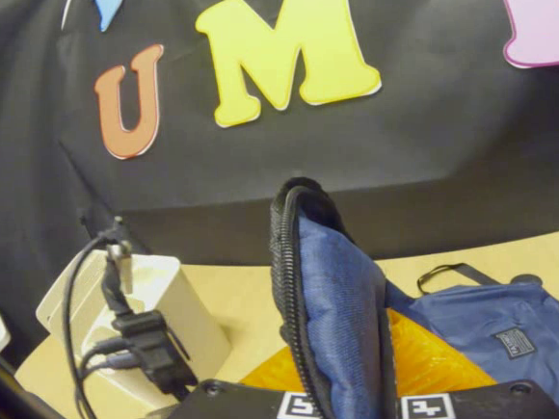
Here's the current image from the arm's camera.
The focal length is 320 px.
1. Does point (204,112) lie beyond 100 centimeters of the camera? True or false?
false
